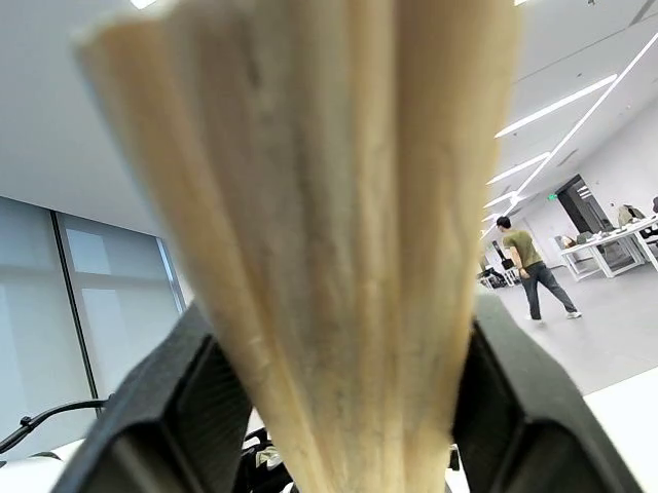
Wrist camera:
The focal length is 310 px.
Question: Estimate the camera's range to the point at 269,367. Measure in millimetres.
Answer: It's about 64 millimetres away.

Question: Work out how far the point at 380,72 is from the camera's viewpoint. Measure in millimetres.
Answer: Maybe 45 millimetres.

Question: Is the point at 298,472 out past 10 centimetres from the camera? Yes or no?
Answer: No

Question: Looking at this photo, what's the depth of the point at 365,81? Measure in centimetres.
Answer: About 4.5 centimetres from the camera.

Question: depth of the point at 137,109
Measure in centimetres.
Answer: Looks like 4.7 centimetres.

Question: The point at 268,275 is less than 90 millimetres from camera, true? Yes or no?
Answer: Yes

